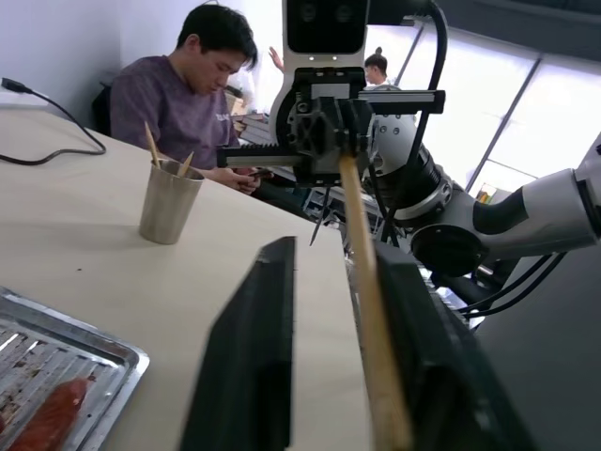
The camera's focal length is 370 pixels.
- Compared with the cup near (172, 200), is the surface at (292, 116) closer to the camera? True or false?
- true
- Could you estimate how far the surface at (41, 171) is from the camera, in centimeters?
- 48.0 centimeters
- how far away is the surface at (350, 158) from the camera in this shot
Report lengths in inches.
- 5.3 inches
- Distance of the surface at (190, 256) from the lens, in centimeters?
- 43.5 centimeters
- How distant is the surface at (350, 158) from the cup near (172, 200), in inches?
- 12.8 inches
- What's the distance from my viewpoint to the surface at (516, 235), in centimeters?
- 31.5 centimeters
